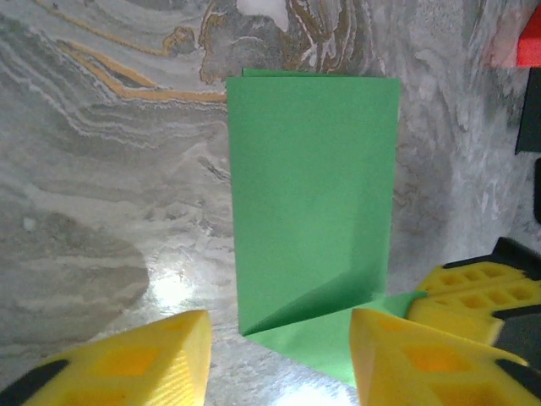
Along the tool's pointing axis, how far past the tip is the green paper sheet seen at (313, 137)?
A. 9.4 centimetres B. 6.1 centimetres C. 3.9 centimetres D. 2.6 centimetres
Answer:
B. 6.1 centimetres
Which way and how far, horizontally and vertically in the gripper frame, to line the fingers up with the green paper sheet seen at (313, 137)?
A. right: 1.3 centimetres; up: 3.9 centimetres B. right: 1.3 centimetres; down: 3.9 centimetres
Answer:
A. right: 1.3 centimetres; up: 3.9 centimetres
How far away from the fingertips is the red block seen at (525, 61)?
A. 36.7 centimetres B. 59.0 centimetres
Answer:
A. 36.7 centimetres
